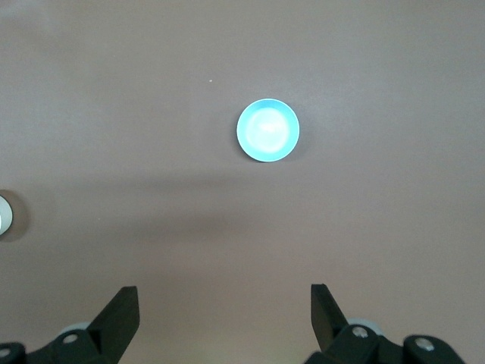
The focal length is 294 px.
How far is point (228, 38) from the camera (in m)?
0.58
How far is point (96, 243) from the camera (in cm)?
65.5
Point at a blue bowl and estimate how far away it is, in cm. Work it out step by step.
Pixel: (268, 130)
Edge pixels: (235, 130), (299, 130)
Size in the image = 299 - 235 = 64 px
Physical size ≈ 12.5 cm
Depth = focal length · physical size / size in the image = 294 · 12.5 / 64 = 57.4 cm
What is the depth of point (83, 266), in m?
0.67
